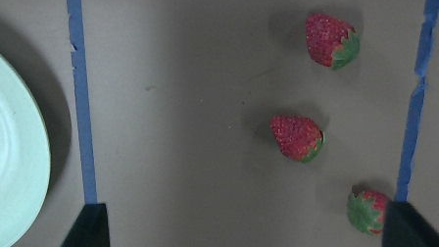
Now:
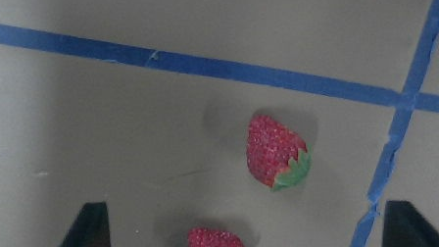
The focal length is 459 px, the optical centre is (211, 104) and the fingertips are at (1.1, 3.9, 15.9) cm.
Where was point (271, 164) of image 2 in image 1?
[327, 44]
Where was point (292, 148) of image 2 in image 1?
[342, 29]
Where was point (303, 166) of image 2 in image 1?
[353, 43]
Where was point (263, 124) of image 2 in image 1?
[316, 18]
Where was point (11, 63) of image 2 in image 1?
[119, 4]
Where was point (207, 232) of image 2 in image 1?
[285, 117]
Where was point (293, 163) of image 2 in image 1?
[345, 41]
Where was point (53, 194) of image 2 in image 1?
[161, 105]
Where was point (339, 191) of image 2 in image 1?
[390, 70]
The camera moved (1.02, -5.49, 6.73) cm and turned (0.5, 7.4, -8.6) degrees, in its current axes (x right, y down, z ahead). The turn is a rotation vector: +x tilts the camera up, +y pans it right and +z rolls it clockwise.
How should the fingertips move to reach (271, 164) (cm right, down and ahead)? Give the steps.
In image 1: (327, 44)
Lens distortion: small
Without the rotation = (327, 44) rotated by (-0.5, -7.4, 8.6) degrees = (273, 63)
Disparity in y = 63 − 164 = -101 px
Pixels from centre = 63 − 104 = -41 px
Depth = (focal length × move down − pixels from centre × move ahead) ÷ disparity = (459 × (-5.49) − (-41) × 6.73) ÷ (-101) = (-2519.91 − (-275.93)) ÷ (-101) = -2243.98 ÷ (-101) = 22.2 cm
Right of the camera = (x − centre x) × depth ÷ focal length = (271 − 211) × 22.2 ÷ 459 = 2.9 cm
Down from the camera = (y − centre y) × depth ÷ focal length = (164 − 104) × 22.2 ÷ 459 = 2.9 cm
From the fingertips = (right, down, depth) − fingertips = (2.9, 2.9, 22.2) − (1.1, 3.9, 15.9) = (1.8, -1.0, 6.3) cm
Would closing now pinch that exact spot? no
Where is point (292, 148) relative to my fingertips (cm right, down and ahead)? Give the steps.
In image 1: (342, 29)
Lens distortion: small
Without the rotation = (342, 29) rotated by (-0.5, -7.4, 8.6) degrees = (289, 51)
Disparity in y = 51 − 148 = -97 px
Pixels from centre = 51 − 104 = -53 px
Depth = (focal length × move down − pixels from centre × move ahead) ÷ disparity = (459 × (-5.49) − (-53) × 6.73) ÷ (-97) = (-2519.91 − (-356.69)) ÷ (-97) = -2163.22 ÷ (-97) = 22.3 cm
Right of the camera = (x − centre x) × depth ÷ focal length = (292 − 211) × 22.3 ÷ 459 = 3.9 cm
Down from the camera = (y − centre y) × depth ÷ focal length = (148 − 104) × 22.3 ÷ 459 = 2.1 cm
From the fingertips = (right, down, depth) − fingertips = (3.9, 2.1, 22.3) − (1.1, 3.9, 15.9) = (2.8, -1.8, 6.4) cm
Would closing now pinch that exact spot? no
